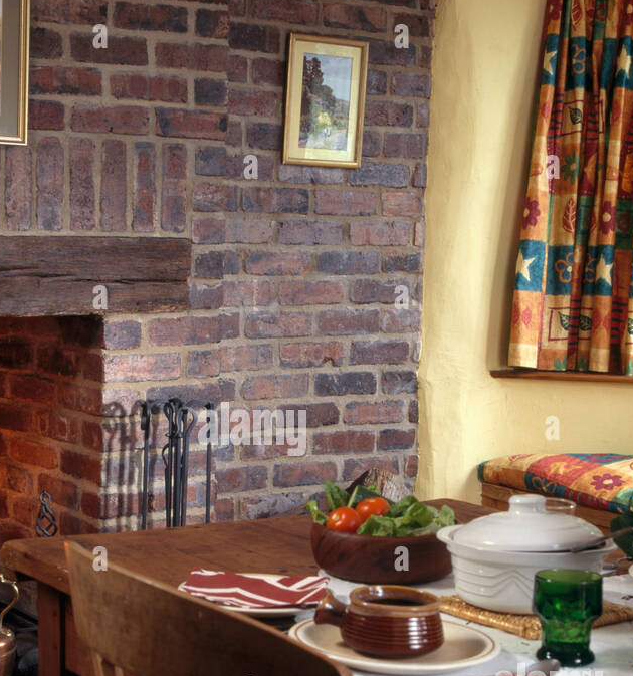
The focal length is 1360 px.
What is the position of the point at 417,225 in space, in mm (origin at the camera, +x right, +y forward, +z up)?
(327, 4526, 363)

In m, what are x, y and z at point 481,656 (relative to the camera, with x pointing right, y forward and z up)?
(0.19, 1.53, -0.36)

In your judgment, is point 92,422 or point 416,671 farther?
point 92,422

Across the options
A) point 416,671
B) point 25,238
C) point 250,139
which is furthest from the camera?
point 250,139

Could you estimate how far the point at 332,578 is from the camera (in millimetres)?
1924

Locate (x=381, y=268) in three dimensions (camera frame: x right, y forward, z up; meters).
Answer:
(0.21, 4.45, 0.22)

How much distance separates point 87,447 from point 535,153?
5.99 feet

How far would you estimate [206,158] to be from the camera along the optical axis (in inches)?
149

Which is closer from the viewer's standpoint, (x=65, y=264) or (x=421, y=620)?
(x=421, y=620)

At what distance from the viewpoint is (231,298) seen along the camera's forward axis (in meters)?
4.10

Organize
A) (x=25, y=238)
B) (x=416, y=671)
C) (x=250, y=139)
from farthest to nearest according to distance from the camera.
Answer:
(x=250, y=139), (x=25, y=238), (x=416, y=671)

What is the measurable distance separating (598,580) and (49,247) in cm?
222

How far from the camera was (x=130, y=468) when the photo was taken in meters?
3.63

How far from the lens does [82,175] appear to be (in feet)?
11.6

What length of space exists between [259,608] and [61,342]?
215cm

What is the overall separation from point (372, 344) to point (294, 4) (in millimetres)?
1068

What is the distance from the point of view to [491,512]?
2.06 meters

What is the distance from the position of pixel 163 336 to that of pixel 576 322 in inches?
60.3

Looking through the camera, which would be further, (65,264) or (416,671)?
(65,264)

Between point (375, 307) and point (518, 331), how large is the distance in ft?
1.61

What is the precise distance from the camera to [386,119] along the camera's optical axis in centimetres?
444

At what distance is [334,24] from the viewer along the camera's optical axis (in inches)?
169

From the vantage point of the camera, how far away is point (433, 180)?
4.54 meters
